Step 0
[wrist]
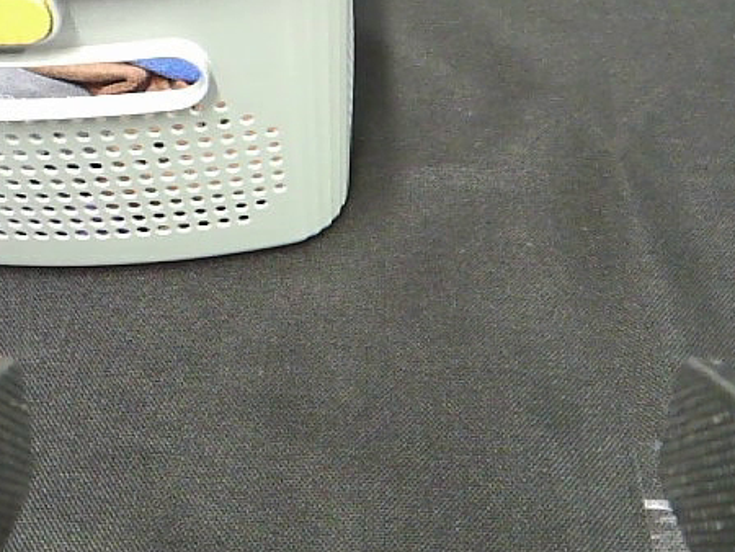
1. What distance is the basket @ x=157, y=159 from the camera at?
About 36.3 cm
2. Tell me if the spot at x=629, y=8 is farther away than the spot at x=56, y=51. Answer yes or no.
Yes
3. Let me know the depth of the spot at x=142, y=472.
About 37.7 cm
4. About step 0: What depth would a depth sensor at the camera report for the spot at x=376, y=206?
About 46.6 cm
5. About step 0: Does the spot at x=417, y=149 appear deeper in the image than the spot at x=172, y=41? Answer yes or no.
Yes
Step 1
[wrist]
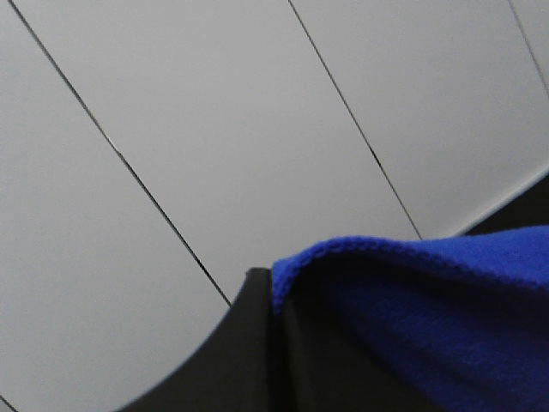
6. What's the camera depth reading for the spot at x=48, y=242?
About 71.6 cm
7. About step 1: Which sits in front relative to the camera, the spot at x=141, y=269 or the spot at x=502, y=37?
The spot at x=141, y=269
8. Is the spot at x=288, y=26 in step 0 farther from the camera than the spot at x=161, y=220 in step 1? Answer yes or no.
No
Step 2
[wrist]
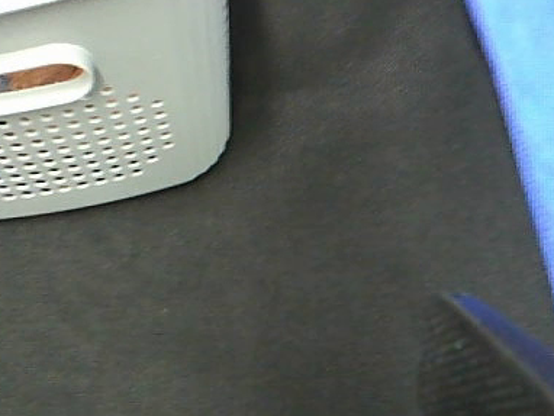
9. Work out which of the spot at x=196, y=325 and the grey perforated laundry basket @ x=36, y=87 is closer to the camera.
The grey perforated laundry basket @ x=36, y=87
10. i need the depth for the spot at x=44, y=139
About 33.6 cm
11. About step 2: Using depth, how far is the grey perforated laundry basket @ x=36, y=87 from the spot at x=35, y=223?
About 13.9 cm
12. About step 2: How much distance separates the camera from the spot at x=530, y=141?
About 44.0 cm
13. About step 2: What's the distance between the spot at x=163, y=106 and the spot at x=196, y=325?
About 12.4 cm
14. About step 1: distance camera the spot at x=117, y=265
About 75.3 cm
